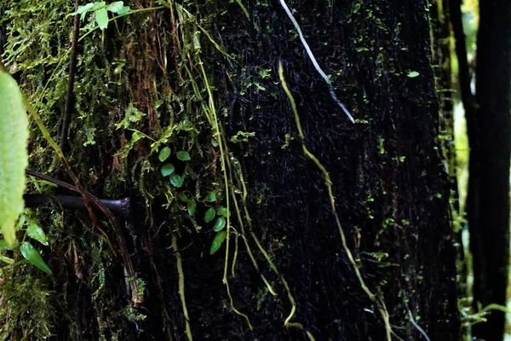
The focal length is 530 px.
Input: From the hanging aerial root at column 224, row 170, how far is the round green leaf at column 33, row 257? No need to be exact.
Output: Around 0.25 m.
Input: Distance of the hanging aerial root at column 224, row 170 from the lens? No need to be exact.
Output: That's 0.67 m.
Input: How far back from the lens is the round green leaf at column 33, row 257? No need to be exact.
Output: Depth: 0.64 m.
